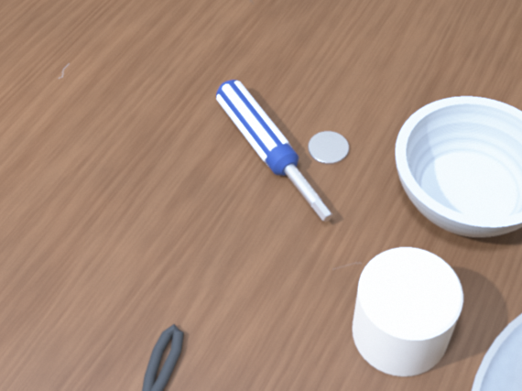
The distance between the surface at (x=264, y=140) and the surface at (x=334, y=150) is 3.7 cm.
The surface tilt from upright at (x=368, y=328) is 0°.
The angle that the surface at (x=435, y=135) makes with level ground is 63°.
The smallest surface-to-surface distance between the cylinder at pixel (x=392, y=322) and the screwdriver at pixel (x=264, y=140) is 4.1 cm.
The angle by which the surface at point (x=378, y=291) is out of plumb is 90°.
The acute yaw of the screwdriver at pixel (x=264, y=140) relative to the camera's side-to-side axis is 59°.
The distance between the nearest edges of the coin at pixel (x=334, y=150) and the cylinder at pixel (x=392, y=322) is 7.4 cm.
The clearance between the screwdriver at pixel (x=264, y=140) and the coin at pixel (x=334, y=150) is 1.0 cm.
